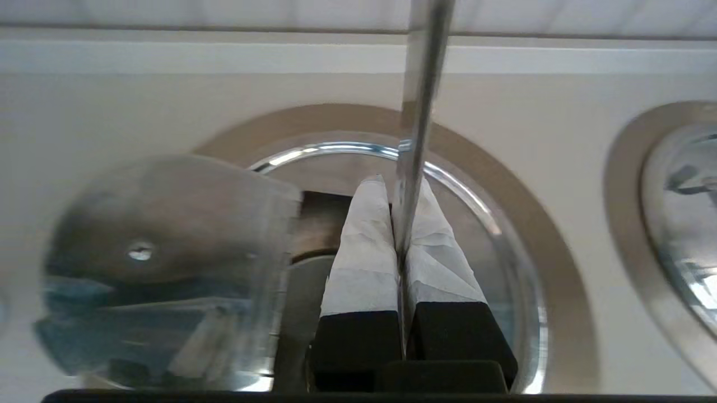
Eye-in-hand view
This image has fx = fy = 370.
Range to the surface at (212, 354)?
Around 18.9 cm
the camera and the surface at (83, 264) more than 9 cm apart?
Yes
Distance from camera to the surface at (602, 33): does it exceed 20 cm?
Yes
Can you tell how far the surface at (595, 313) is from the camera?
Around 24.7 cm
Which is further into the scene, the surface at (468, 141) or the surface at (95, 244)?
The surface at (468, 141)
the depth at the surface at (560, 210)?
Around 28.4 cm
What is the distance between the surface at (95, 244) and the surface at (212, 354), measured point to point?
Around 8.2 cm
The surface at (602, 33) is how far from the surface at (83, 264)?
Around 45.4 cm
